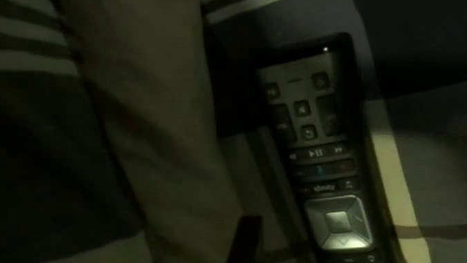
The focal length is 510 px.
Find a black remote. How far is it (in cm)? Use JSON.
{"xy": [308, 74], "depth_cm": 24.4}
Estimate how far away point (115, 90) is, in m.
0.218
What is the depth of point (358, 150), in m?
0.256
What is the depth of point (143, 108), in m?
0.227
